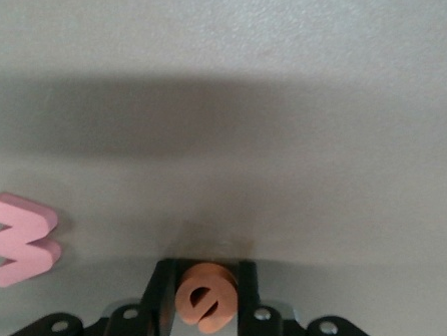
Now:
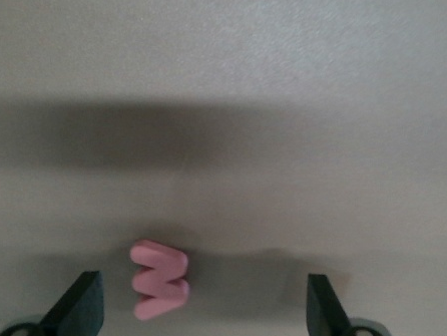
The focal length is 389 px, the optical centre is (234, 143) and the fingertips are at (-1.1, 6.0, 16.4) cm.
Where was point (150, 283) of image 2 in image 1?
[8, 244]
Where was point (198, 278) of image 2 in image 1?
[74, 242]
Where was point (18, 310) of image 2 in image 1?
out of view
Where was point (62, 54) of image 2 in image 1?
out of view
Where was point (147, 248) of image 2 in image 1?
[5, 203]
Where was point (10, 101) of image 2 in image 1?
out of view
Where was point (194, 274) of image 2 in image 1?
[69, 237]
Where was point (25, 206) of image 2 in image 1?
out of view
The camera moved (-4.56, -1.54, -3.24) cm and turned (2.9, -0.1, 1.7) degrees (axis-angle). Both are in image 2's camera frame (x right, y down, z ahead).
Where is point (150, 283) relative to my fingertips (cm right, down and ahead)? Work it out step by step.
In image 1: (8, 244)
Lens distortion: small
Corrected for the turn = (8, 244) rotated by (-2.9, 0.1, -1.7) degrees = (9, 272)
Parallax in x = 9 - 150 = -141 px
Pixels from centre = 9 - 234 = -225 px
Depth = (focal length × move right - pixels from centre × move ahead) / parallax = (389 × (-4.56) - (-225) × (-3.24)) / (-141) = (-1773.84 - 729) / (-141) = -2502.84 / (-141) = 17.8 cm
Right of the camera = (x - centre x) × depth / focal length = (150 - 234) × 17.8 / 389 = -3.8 cm
Down from the camera = (y - centre y) × depth / focal length = (283 - 143) × 17.8 / 389 = 6.4 cm
From the fingertips = (right, down, depth) - fingertips = (-3.8, 6.4, 17.8) - (-1.1, 6.0, 16.4) = (-2.7, 0.4, 1.4) cm
Between the fingers? maybe
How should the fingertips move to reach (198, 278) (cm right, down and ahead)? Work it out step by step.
In image 1: (74, 242)
Lens distortion: small
Corrected for the turn = (74, 242) rotated by (-2.9, 0.1, -1.7) degrees = (76, 268)
Parallax in x = 76 - 198 = -122 px
Pixels from centre = 76 - 234 = -158 px
Depth = (focal length × move right - pixels from centre × move ahead) / parallax = (389 × (-4.56) - (-158) × (-3.24)) / (-122) = (-1773.84 - 511.92) / (-122) = -2285.76 / (-122) = 18.7 cm
Right of the camera = (x - centre x) × depth / focal length = (198 - 234) × 18.7 / 389 = -1.7 cm
Down from the camera = (y - centre y) × depth / focal length = (278 - 143) × 18.7 / 389 = 6.5 cm
From the fingertips = (right, down, depth) - fingertips = (-1.7, 6.5, 18.7) - (-1.1, 6.0, 16.4) = (-0.6, 0.5, 2.3) cm
Between the fingers? no
